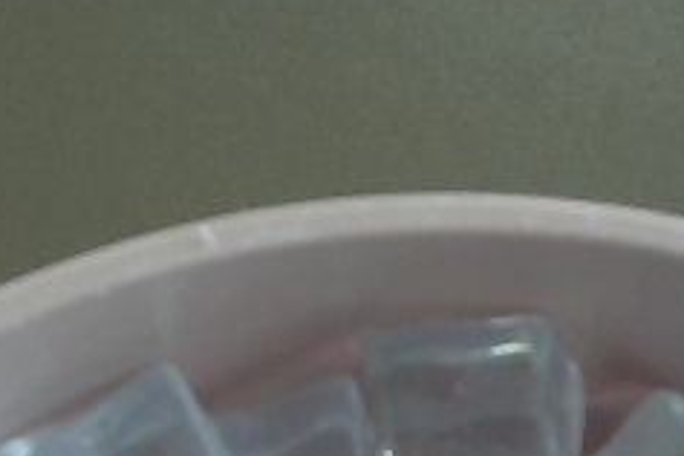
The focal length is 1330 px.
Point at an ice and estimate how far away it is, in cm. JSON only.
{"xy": [474, 396], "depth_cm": 14.9}
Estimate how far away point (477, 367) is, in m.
0.148
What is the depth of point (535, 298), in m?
0.138
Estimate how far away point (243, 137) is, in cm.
21.9
